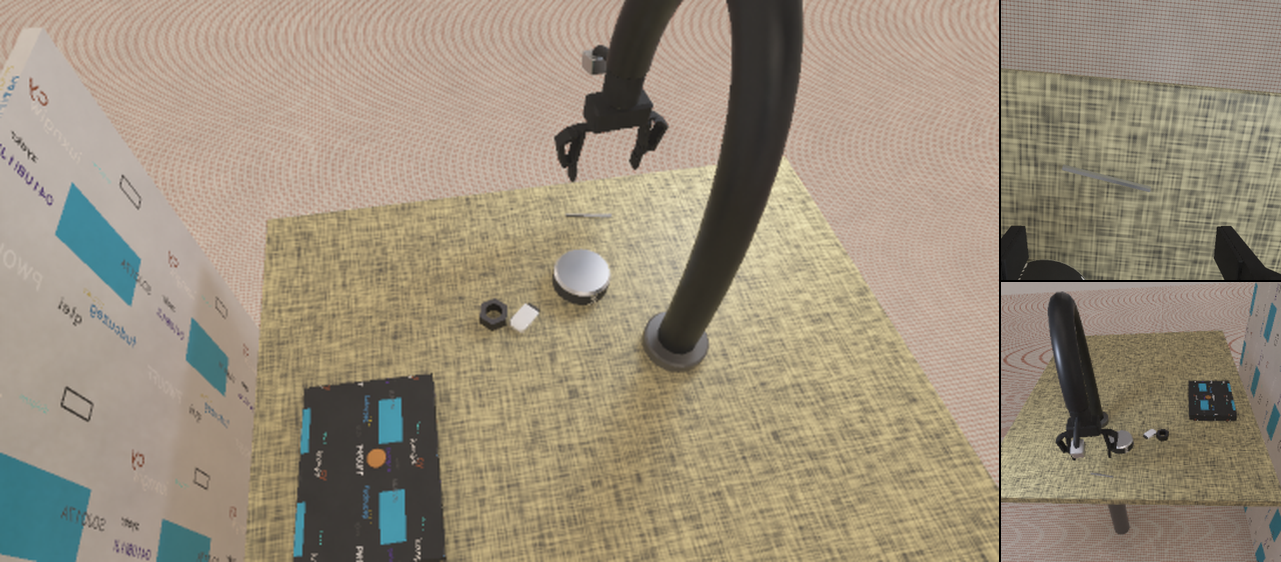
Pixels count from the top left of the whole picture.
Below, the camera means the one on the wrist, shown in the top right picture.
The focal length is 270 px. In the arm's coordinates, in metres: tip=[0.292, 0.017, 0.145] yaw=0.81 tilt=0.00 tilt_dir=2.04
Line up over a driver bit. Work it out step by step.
Driver bit: at (1106, 178)
Going straight down, the gripper lands at: (1120, 170)
Error right in the image ≈ -0.012 m
Error up in the image ≈ -0.005 m
Image right, in the arm's axes = (cos(yaw), sin(yaw)) = (cos(0.81), sin(0.81)) = (0.689, 0.724)
Image up, in the arm's axes = (-sin(yaw), cos(yaw)) = (-0.724, 0.689)
Move = error right · image right + error up · image up = -0.012 · (0.689, 0.724) + (-0.005) · (-0.724, 0.689) = (-0.005, -0.012) m
Goal = tip + move = (0.292, 0.017) + (-0.005, -0.012) = (0.287, 0.005) m
Distance to move = √((-0.005)² + (-0.012)²) = 0.013 m
Lined up to begin with (within 0.02 m)? 0.013 < 0.02, so yes
